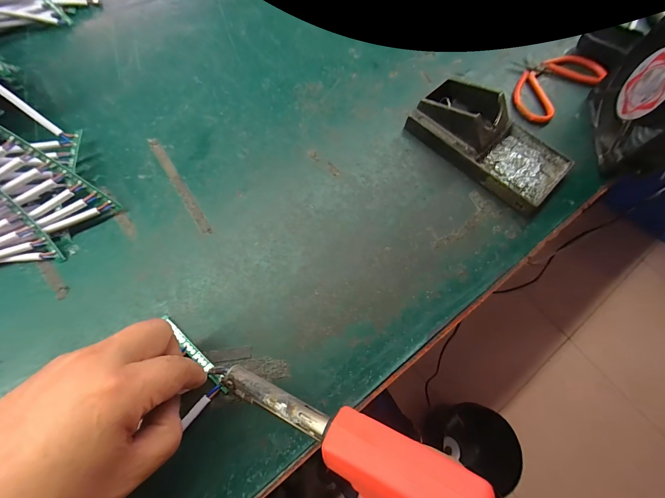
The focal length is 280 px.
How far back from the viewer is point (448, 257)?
26.5cm

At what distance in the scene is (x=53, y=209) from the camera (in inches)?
9.79

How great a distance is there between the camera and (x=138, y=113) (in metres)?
0.317

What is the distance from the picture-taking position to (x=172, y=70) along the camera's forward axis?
35.0 centimetres

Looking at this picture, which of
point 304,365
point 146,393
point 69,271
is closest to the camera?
point 146,393

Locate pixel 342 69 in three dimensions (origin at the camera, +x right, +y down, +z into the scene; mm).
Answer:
(13, -225, 355)

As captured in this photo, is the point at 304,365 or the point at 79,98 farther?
the point at 79,98

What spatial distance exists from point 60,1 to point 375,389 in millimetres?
608

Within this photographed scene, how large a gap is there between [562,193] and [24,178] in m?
0.502

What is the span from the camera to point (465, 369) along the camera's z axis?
3.679 feet

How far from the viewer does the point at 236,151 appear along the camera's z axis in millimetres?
302

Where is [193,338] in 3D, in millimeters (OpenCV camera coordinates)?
(-112, 73, 229)

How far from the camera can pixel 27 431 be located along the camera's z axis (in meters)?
0.120

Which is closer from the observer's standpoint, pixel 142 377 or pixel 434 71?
pixel 142 377

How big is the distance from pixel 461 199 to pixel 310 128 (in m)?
0.180

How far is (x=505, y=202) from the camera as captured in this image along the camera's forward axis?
0.288 meters

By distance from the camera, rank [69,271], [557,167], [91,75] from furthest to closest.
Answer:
[91,75]
[557,167]
[69,271]

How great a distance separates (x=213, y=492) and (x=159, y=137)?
325 mm

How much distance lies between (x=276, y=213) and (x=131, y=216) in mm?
136

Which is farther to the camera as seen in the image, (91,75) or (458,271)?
(91,75)

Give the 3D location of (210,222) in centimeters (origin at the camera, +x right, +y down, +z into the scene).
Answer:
(-11.5, -2.5, 26.8)

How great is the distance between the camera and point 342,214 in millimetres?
279

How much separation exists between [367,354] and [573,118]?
1.240 feet
